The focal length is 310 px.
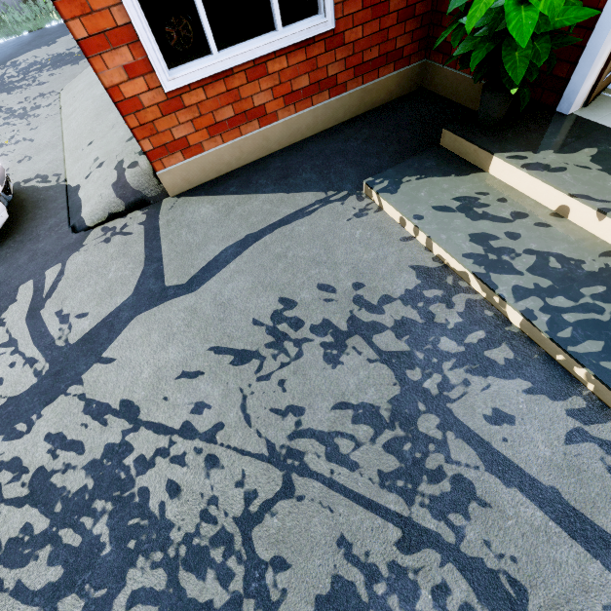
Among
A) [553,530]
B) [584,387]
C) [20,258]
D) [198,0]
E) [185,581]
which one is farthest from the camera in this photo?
[20,258]

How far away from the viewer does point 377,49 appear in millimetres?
3858

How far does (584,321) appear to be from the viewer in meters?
2.10

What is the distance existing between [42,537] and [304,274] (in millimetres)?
2620

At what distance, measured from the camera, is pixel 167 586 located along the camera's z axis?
1.79m

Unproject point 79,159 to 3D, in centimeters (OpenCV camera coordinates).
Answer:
(-343, -222, 474)

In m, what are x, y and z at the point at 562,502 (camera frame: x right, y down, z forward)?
(1.42, 1.09, 1.72)

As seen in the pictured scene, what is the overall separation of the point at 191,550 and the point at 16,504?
136cm

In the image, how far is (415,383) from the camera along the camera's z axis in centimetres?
220

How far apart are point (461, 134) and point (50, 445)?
4.56 metres

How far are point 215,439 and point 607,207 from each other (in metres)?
3.38

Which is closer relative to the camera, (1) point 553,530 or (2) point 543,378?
(1) point 553,530

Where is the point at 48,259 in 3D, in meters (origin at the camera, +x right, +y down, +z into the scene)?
(-3.00, -0.54, 3.65)

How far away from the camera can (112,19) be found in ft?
8.74

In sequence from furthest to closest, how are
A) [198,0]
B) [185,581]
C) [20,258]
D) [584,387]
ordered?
[20,258]
[198,0]
[584,387]
[185,581]

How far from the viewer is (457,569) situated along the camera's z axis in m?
1.64

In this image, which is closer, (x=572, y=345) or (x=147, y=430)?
(x=572, y=345)

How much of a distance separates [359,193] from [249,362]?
219 cm

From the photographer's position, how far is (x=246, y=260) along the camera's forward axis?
3.13 m

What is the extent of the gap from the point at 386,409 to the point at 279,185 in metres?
2.83

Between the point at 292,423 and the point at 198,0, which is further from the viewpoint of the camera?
the point at 198,0

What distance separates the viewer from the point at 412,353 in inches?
91.6

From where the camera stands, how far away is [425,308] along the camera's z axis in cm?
252
